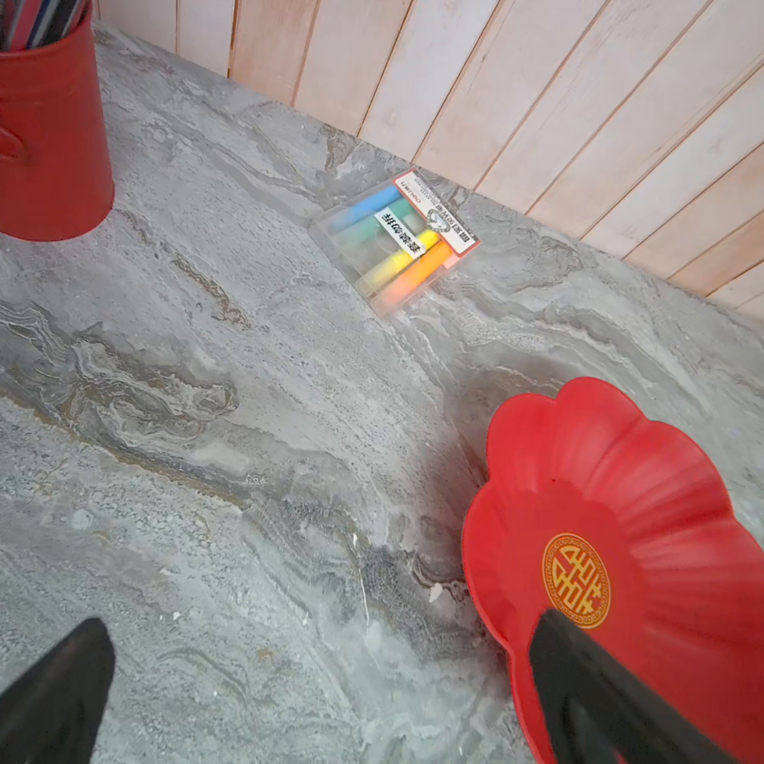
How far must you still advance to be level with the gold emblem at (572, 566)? ~15.8 centimetres.
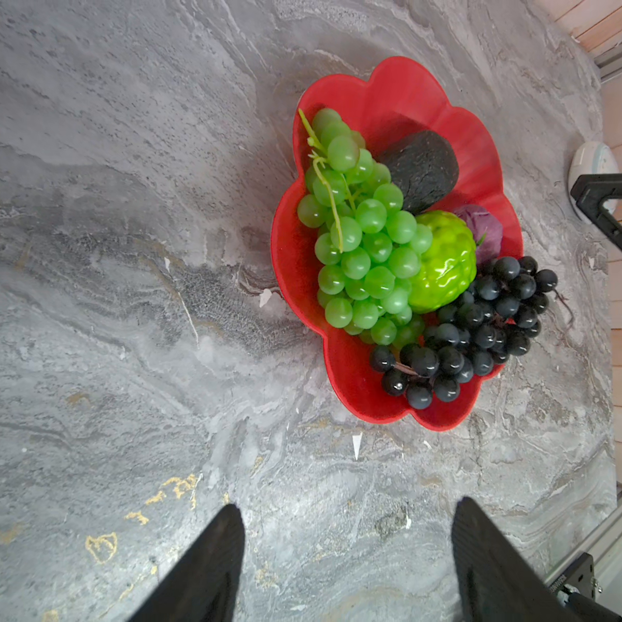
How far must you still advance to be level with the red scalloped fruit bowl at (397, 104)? ~23.3 centimetres.
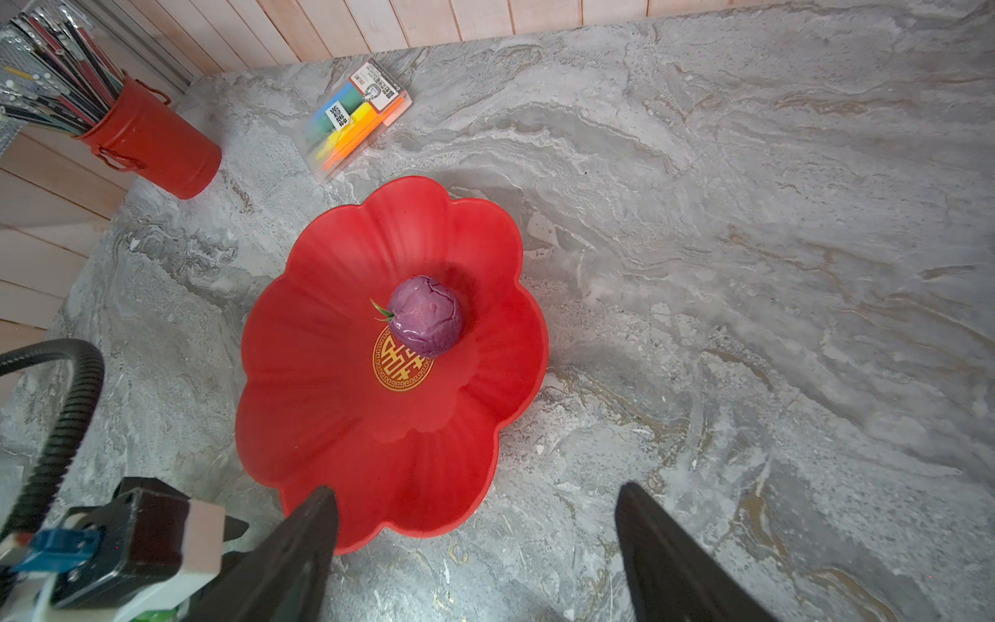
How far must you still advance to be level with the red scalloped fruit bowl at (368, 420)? ~15.8 centimetres.
